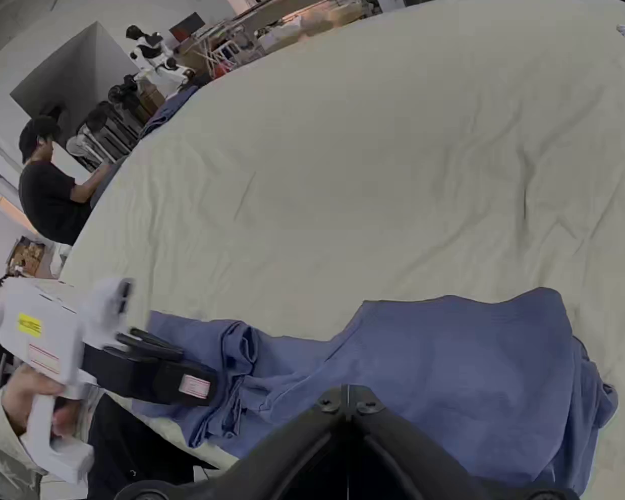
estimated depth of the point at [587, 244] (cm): 16
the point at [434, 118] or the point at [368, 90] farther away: point at [368, 90]
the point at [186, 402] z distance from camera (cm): 21
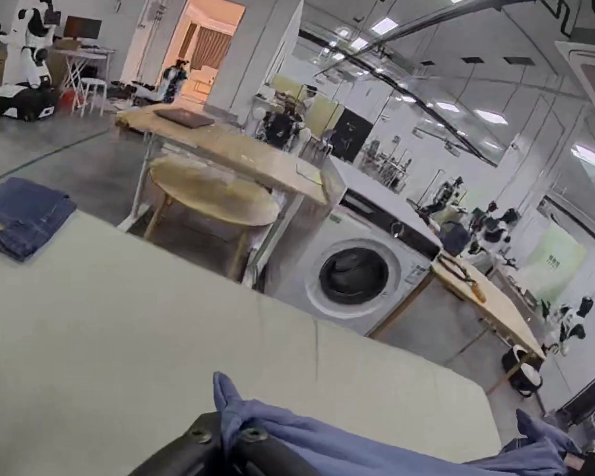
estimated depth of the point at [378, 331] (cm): 168
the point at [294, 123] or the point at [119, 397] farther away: point at [294, 123]
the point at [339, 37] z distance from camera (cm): 638
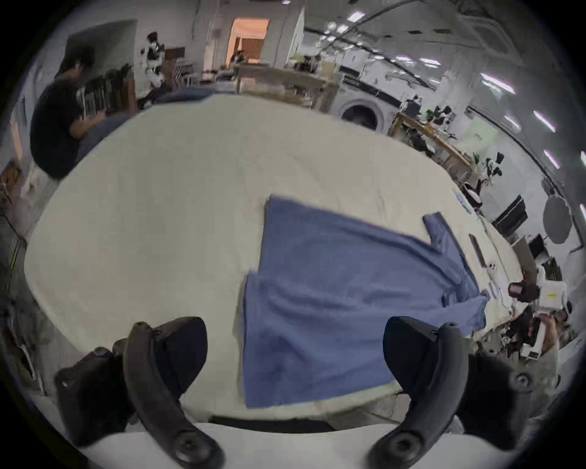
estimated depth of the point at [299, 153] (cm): 46
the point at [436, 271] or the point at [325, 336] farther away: point at [436, 271]
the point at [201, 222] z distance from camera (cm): 26
